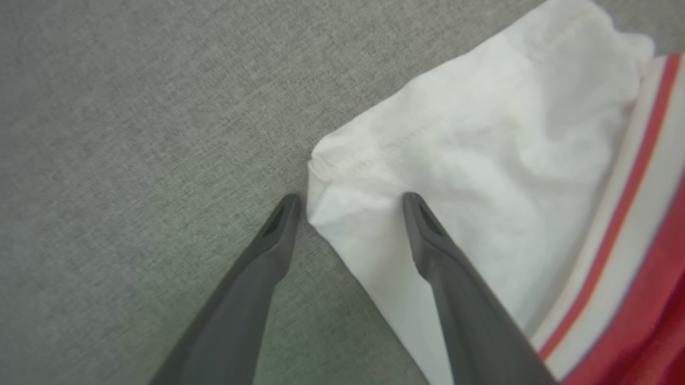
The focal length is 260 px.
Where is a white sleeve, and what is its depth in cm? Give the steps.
Pixel: (460, 155)
Opposite edges: (438, 65), (570, 269)
Size in pixels = √((570 − 438)² + (269 − 65)²) = 243 px
True size ≈ 9.4 cm
Depth = focal length × true size / size in pixels = 260 × 9.4 / 243 = 10.1 cm
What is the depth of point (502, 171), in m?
0.09
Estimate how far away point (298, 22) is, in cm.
9.1
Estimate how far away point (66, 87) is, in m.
0.09
